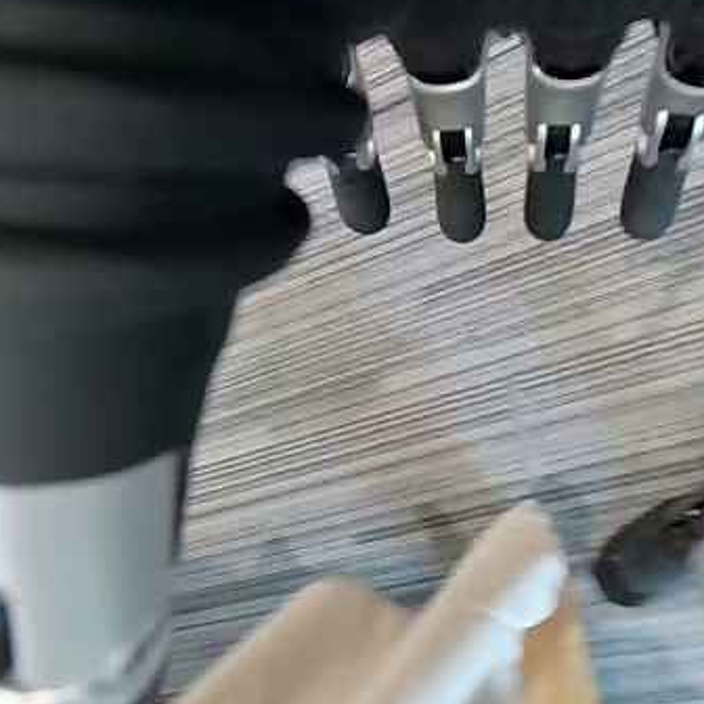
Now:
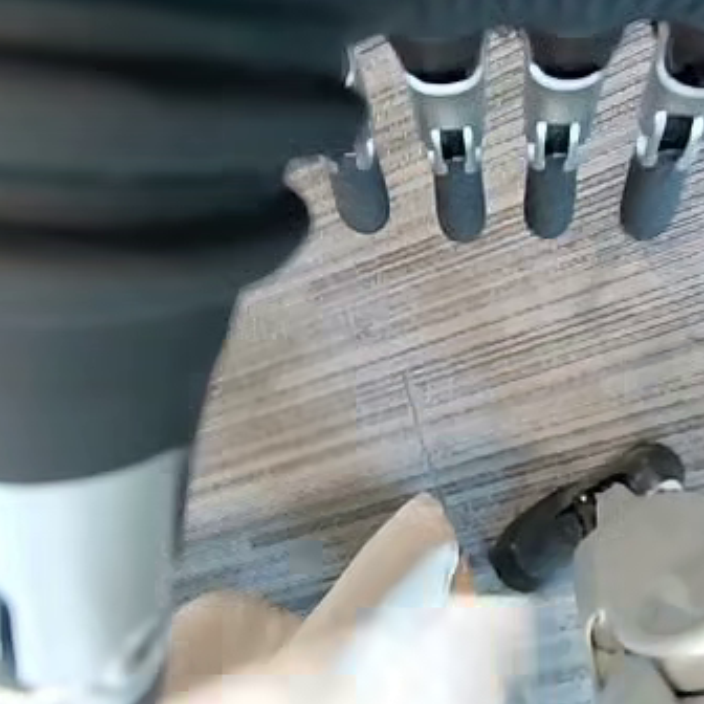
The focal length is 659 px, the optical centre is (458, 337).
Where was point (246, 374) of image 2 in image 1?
[357, 373]
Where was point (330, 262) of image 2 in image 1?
[440, 268]
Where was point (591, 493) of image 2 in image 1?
[702, 507]
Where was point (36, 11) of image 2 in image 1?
on the gripper
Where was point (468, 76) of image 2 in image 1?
on the gripper
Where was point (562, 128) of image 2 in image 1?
on the gripper
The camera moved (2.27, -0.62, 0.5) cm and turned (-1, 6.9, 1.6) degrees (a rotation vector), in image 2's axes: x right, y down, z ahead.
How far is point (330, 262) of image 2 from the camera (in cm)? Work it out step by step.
Same point in image 1: (440, 268)
Lens distortion: small
Without the rotation = (440, 268) rotated by (1, -6.9, -1.6) degrees = (358, 257)
Shift in x = 358 - 330 = 28 px
Pixels from centre = 358 - 458 = -100 px
Depth = (focal length · move right - pixels from centre · move ahead) / shift = (659 · 2.27 - (-100) · 0.5) / 28 = (1495.93 - (-50)) / 28 = 1545.93 / 28 = 55.2 cm
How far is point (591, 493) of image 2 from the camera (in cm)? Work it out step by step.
Same point in image 1: (702, 507)
Lens distortion: small
Without the rotation = (702, 507) rotated by (1, -6.9, -1.6) degrees = (619, 483)
Shift in x = 619 - 591 = 28 px
Pixels from centre = 619 - 458 = 161 px
Depth = (focal length · move right - pixels from centre · move ahead) / shift = (659 · 2.27 - 161 · 0.5) / 28 = (1495.93 - 80.5) / 28 = 1415.43 / 28 = 50.6 cm
